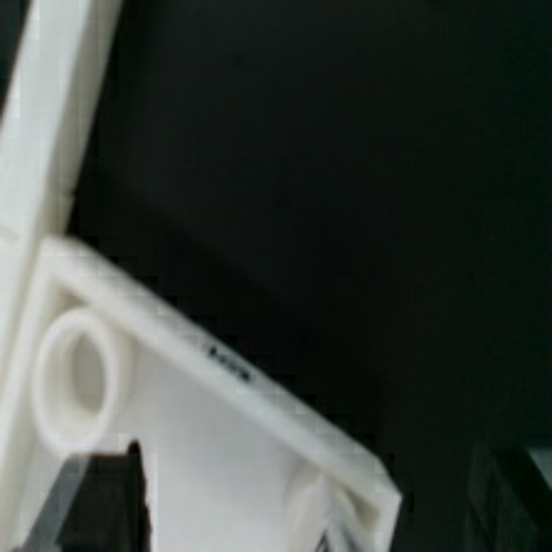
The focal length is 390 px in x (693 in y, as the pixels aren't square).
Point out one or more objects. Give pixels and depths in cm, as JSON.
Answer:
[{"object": "white bar", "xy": [62, 124], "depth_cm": 16.1}, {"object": "empty round socket", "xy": [75, 375], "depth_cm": 18.4}]

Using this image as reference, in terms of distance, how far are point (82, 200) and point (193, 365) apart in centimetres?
7.5

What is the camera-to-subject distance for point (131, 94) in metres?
0.19

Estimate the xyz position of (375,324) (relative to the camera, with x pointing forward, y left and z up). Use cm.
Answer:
(20.3, -5.0, -1.5)

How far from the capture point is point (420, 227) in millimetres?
205

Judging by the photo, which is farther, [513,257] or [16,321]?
[513,257]

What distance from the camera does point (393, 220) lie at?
0.20 m

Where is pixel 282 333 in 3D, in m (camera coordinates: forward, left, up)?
(0.198, -0.001, -0.018)

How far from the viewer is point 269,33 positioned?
196 mm

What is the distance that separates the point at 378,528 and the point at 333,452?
27 mm

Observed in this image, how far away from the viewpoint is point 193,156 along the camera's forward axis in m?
0.19

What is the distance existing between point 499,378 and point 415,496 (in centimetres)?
5.8

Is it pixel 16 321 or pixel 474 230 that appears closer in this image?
pixel 16 321

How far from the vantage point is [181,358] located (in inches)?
6.51

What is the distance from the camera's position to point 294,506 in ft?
0.60

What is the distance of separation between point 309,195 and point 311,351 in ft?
0.15

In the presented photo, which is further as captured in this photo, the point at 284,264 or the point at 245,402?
the point at 284,264

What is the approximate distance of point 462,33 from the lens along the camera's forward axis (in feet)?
0.68
